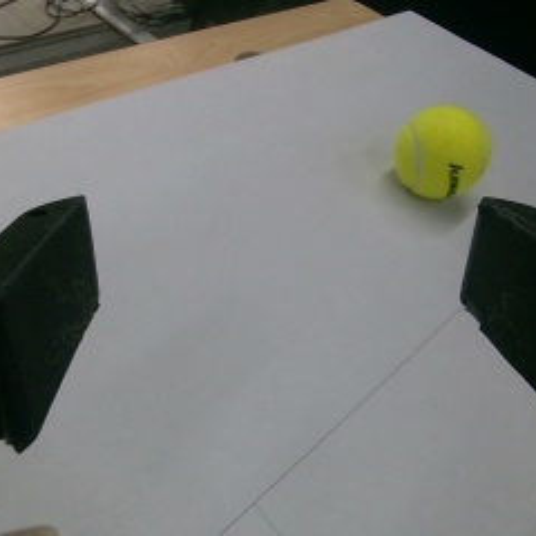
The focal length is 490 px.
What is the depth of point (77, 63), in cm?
45.7
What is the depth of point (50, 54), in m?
1.727
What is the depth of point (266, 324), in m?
0.271
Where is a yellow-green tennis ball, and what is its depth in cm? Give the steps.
Position in the image: (443, 141)
Edge pixels: (394, 151), (490, 151)
Apparent span = 490 - 394 = 96 px
Actual span ~ 6.4 cm
Distance = focal length * actual span / apparent span = 490 * 6.4 / 96 = 32.7 cm
